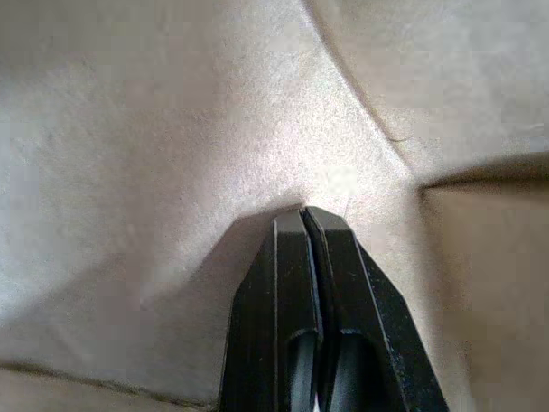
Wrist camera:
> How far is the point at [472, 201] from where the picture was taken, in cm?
9.9 cm
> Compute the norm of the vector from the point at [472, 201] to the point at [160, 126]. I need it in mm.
84 mm
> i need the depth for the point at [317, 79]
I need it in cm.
9.1 cm
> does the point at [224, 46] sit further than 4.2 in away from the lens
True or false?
false
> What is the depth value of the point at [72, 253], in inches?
3.1 in
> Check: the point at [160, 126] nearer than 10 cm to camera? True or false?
true
